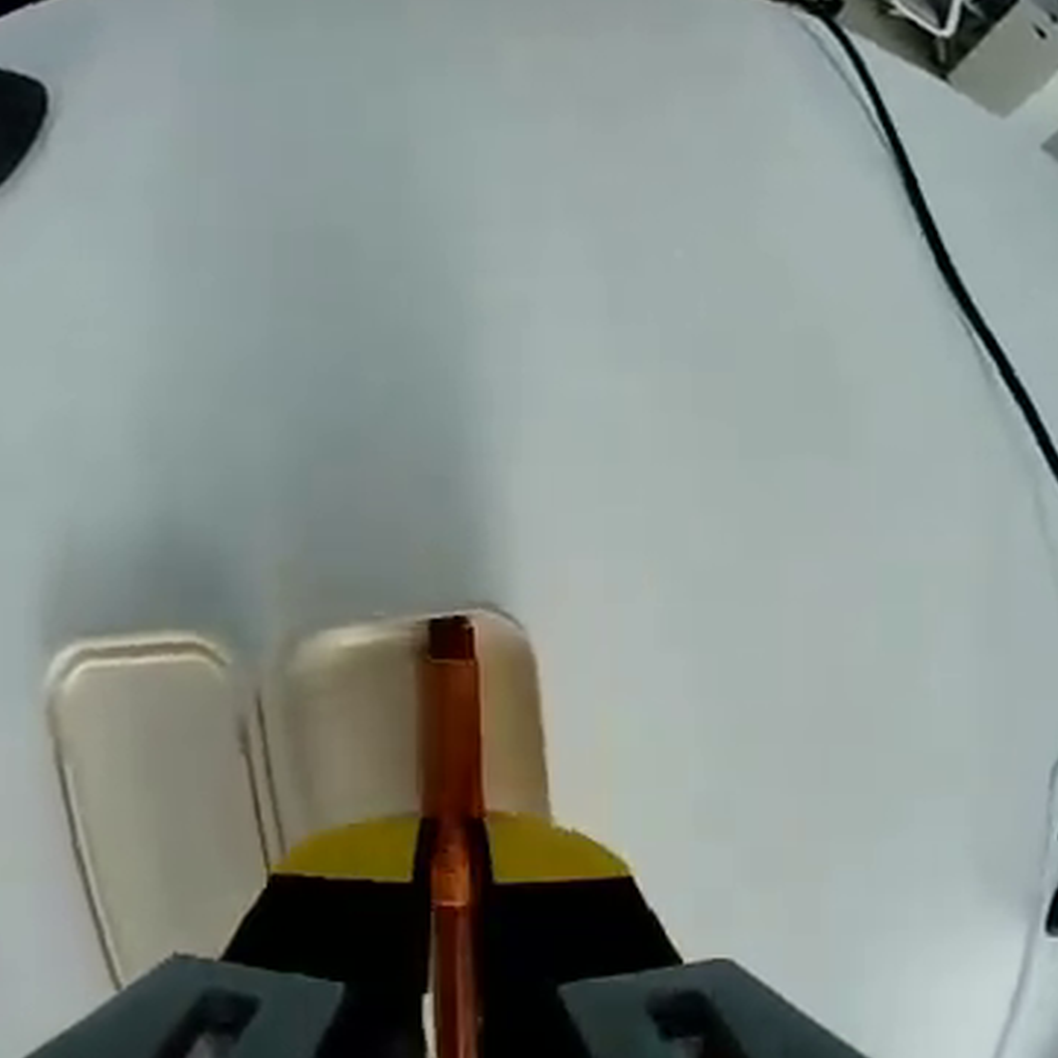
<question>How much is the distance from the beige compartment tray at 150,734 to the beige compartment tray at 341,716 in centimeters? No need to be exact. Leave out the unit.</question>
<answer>5</answer>
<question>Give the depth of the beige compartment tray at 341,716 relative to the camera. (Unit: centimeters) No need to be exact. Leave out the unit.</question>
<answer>13</answer>
